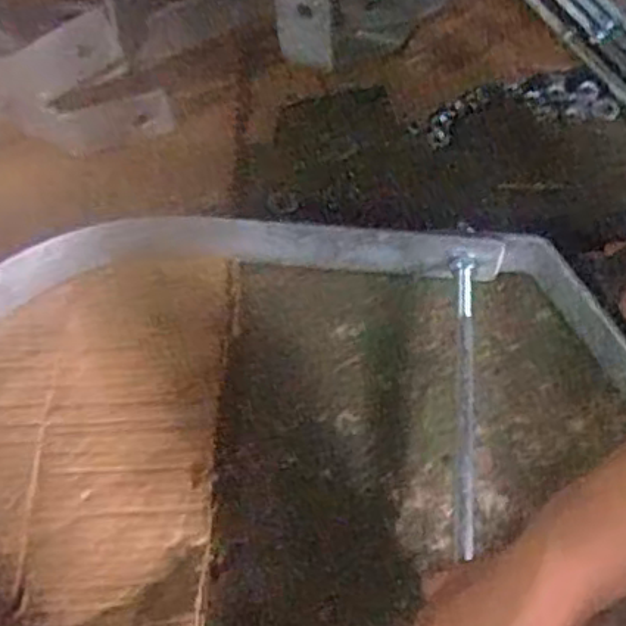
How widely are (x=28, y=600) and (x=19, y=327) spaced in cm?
20.9

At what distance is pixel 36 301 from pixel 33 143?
16.4 centimetres

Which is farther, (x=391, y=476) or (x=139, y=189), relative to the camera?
(x=139, y=189)

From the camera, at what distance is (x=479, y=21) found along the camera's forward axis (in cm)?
83.1

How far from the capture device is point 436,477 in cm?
56.8

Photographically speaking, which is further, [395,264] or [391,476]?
[395,264]

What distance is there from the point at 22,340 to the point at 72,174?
17.9 cm

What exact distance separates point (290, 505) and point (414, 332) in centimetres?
16.5

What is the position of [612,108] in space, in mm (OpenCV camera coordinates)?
(269, -183, 751)

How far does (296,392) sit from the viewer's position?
61.0 cm

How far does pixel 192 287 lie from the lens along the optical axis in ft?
2.146

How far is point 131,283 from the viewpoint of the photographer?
2.157 ft

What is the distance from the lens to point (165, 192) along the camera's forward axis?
749mm

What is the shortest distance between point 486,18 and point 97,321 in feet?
1.580

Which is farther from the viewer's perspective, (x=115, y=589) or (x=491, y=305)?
(x=491, y=305)

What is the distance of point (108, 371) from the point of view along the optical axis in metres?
0.621

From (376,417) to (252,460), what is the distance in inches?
3.64

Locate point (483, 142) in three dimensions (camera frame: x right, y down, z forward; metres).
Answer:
(0.150, -0.149, 0.741)

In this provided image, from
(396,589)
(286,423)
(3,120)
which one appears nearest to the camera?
(396,589)

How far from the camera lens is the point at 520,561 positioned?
385 mm

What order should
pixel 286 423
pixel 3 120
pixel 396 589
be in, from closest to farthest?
pixel 396 589 < pixel 286 423 < pixel 3 120

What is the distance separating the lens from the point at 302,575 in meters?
0.534

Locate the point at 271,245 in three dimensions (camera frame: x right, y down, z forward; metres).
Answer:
(-0.031, -0.051, 0.650)
